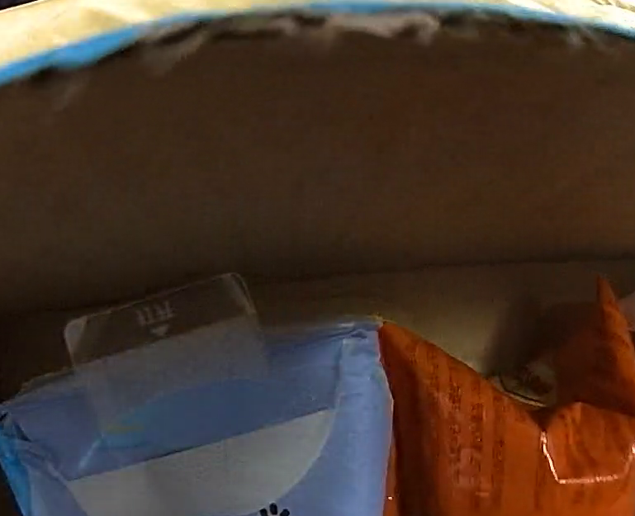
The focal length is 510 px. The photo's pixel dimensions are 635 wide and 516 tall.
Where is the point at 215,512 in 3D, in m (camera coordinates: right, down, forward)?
(-0.016, 0.041, 0.074)

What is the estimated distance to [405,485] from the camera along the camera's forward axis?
0.313ft

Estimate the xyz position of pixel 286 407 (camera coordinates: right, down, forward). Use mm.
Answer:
(-5, 24, 78)

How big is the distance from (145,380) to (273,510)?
0.031 m

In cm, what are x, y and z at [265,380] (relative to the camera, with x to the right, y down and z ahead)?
(-0.8, 1.9, 7.7)

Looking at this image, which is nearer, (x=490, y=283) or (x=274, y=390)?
(x=274, y=390)

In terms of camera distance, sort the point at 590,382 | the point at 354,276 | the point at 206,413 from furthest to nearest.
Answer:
1. the point at 354,276
2. the point at 590,382
3. the point at 206,413

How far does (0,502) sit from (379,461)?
113mm

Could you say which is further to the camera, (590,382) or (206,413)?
(590,382)

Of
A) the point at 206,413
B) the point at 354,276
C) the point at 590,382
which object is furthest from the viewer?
the point at 354,276

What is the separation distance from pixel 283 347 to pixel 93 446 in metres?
0.034

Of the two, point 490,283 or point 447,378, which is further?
point 490,283

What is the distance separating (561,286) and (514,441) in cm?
6.3

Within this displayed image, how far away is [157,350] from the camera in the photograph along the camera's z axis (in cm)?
7.2

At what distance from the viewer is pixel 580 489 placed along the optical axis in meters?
0.084

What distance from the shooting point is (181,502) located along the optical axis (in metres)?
0.073

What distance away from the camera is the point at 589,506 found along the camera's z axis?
8.4 cm

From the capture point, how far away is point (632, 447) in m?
0.086

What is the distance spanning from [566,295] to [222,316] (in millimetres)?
105

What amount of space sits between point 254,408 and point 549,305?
0.096 meters

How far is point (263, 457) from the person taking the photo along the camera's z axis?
0.251 ft

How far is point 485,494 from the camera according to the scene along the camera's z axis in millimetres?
87

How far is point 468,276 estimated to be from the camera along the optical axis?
13.4cm
